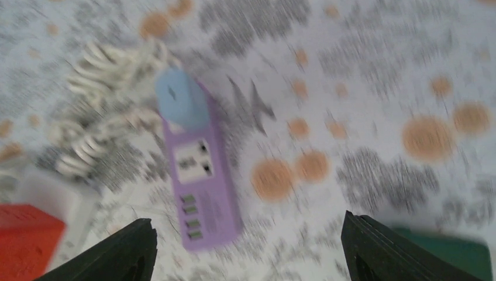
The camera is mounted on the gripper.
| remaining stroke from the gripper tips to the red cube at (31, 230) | 3.2 in |
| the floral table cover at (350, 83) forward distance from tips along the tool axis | 7.2 in |
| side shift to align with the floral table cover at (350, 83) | right 3.7 in |
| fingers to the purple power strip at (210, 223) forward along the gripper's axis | 3.6 in |
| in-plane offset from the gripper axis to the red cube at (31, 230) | left 7.3 in, down 3.3 in |
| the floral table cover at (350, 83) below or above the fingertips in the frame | above |
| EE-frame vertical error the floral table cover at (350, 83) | up 0.7 in |
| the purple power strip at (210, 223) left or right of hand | left |
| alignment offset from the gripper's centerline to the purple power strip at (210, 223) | left 1.5 in, down 3.3 in |
